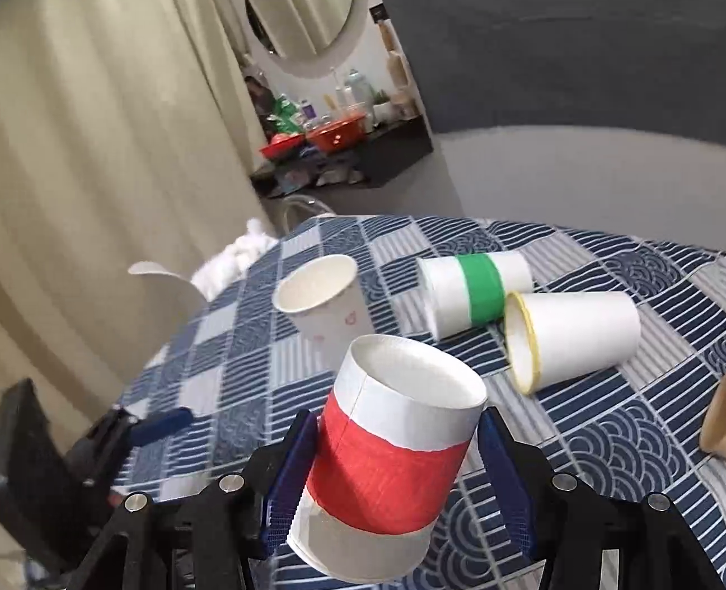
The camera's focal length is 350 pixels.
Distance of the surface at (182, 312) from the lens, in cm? 112.5 cm
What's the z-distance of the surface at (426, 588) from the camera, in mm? 143 mm
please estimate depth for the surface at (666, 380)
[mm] 174 mm
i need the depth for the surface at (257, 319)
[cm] 45.0 cm
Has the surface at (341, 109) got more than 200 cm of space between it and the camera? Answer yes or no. no
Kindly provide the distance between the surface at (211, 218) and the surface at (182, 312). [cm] 35.7 cm
